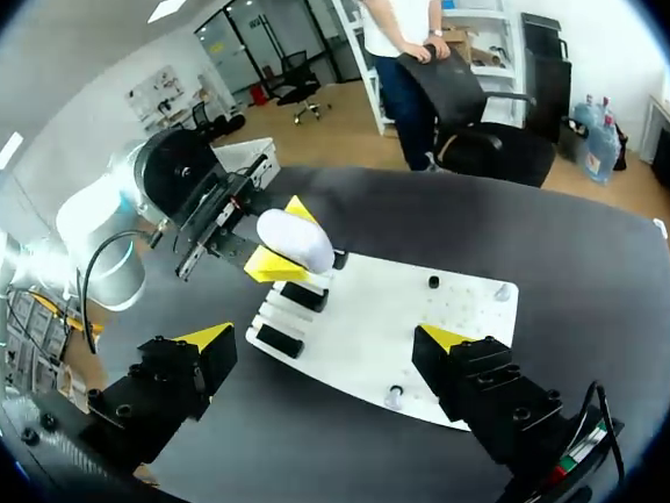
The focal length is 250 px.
What is the direct line distance between the case at <296, 239> and the point at <527, 295>?
(a) 25.2 cm
(b) 49.2 cm
(a) 25.2 cm
In this image, which is closer: the point at <230, 67> or the case at <296, 239>?
(a) the case at <296, 239>
(b) the point at <230, 67>
(a) the case at <296, 239>
Check which of the point at <527, 295> and the point at <368, 192> is farther from the camera.
(a) the point at <368, 192>
(b) the point at <527, 295>
(a) the point at <368, 192>
